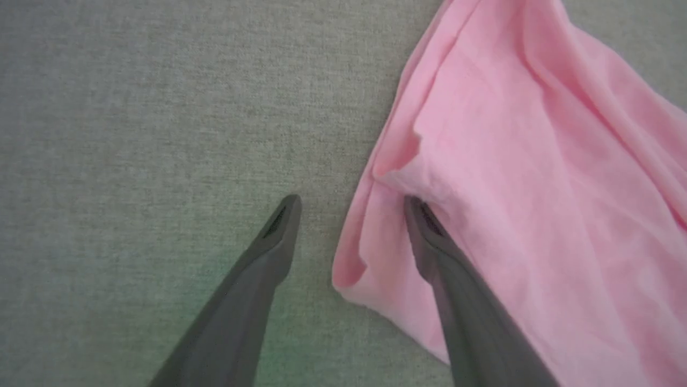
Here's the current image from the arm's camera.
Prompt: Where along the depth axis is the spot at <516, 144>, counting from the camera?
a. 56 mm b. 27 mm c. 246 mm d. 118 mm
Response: d

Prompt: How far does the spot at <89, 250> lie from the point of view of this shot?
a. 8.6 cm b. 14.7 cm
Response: a

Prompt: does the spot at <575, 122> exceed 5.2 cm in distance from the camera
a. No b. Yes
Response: b

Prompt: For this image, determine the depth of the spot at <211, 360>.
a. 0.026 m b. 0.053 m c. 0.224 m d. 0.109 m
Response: b

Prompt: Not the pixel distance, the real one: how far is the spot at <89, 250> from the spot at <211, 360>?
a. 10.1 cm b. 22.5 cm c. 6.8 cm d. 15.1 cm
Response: c

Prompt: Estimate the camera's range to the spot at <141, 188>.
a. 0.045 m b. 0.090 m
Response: b

